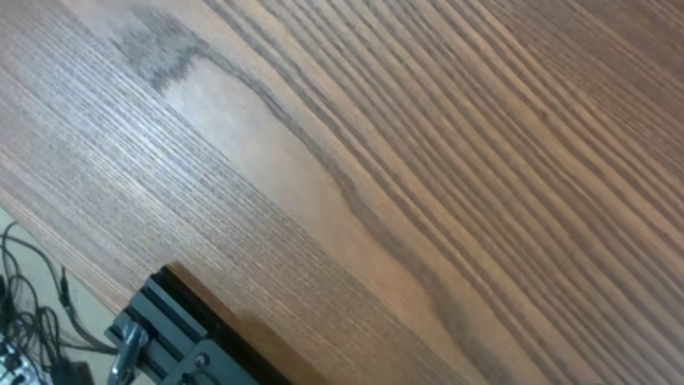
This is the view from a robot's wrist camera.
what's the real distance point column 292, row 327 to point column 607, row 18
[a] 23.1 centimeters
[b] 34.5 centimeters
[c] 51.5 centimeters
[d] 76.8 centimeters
a
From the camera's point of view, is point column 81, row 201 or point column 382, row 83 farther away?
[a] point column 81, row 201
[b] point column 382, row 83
a
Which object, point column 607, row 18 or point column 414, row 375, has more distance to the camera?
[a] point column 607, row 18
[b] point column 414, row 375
b
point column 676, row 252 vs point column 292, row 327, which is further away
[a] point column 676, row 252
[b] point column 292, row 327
b
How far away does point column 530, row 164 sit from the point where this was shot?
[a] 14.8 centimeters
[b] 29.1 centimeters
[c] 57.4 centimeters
b
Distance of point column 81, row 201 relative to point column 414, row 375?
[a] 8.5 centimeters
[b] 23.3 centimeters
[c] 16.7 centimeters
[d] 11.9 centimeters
b
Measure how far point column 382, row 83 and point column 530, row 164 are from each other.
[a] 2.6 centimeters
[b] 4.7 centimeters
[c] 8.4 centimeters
c
